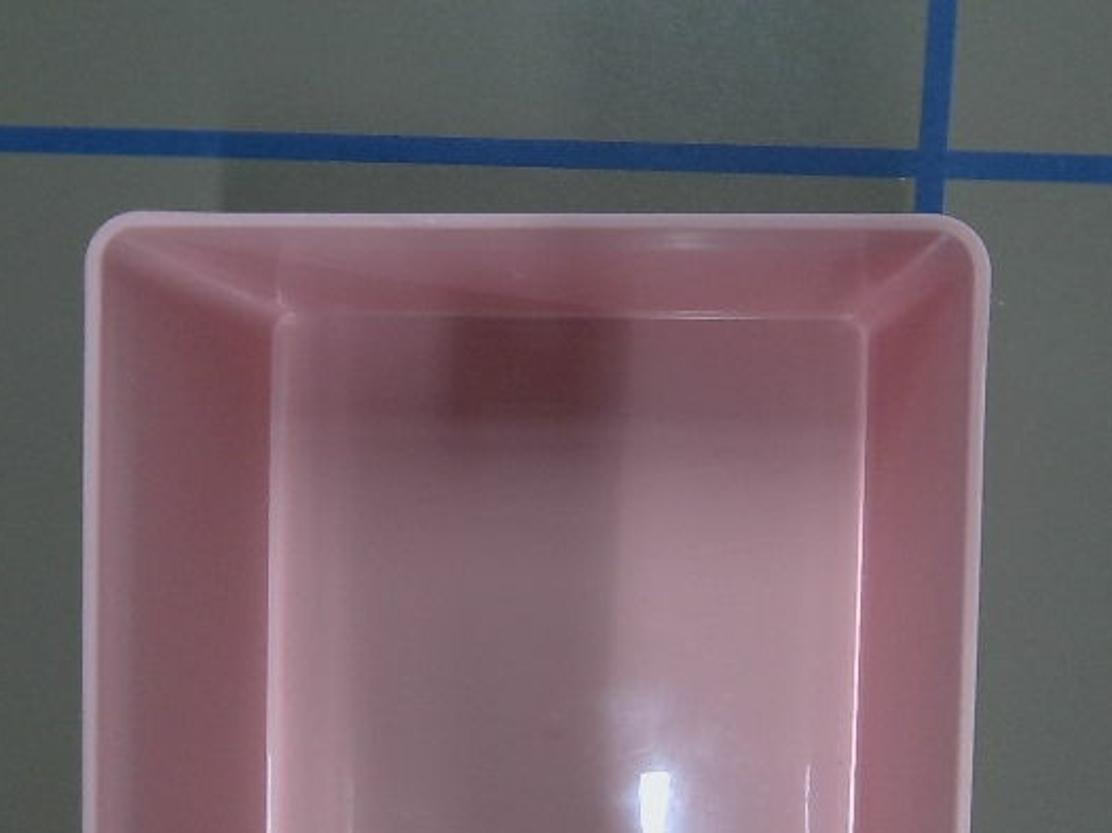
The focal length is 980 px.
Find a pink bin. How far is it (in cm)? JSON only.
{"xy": [531, 550], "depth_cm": 36.7}
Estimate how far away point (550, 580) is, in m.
0.37
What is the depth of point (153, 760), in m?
0.30
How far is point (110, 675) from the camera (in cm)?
28.4
